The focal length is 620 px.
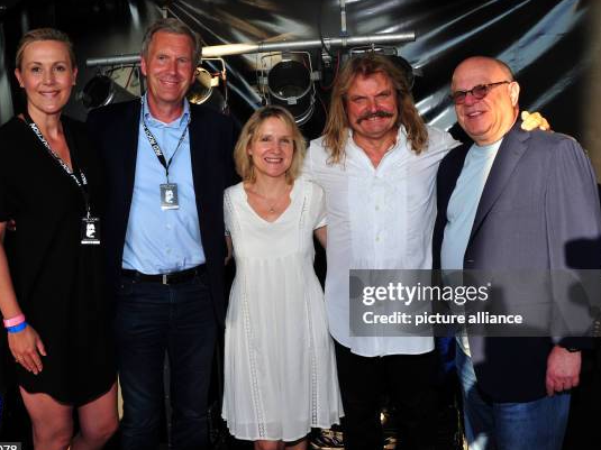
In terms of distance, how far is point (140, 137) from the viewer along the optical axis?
90.6 inches

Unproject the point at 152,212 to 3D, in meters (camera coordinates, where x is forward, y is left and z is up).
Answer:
(2.24, 0.54, 0.04)

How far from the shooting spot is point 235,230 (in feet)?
7.59

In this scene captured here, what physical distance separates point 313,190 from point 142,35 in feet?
5.95

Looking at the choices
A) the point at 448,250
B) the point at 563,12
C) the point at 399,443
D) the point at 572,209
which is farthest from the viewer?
the point at 563,12

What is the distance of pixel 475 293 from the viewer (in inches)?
80.0

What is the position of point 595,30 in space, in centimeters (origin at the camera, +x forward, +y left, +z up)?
(319, -150, 99)

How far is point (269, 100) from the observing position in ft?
10.8

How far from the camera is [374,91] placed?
2.33 meters

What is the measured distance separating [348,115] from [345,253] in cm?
53

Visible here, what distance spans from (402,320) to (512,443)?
0.58 m

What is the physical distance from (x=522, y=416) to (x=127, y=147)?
1.61 meters

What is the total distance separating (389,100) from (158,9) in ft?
6.04

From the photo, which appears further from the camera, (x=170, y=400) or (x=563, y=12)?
(x=563, y=12)

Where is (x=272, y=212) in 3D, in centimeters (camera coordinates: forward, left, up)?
(232, 10, 5)

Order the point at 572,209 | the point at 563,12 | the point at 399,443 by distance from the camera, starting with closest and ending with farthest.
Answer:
the point at 572,209
the point at 399,443
the point at 563,12

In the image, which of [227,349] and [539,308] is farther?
[227,349]

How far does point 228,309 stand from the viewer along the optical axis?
2358 mm

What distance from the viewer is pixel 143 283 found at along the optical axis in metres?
2.25

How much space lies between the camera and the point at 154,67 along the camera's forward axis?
89.7 inches

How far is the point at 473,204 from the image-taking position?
2077 mm

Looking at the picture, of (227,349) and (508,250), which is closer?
(508,250)

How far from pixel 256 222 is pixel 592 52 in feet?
6.82
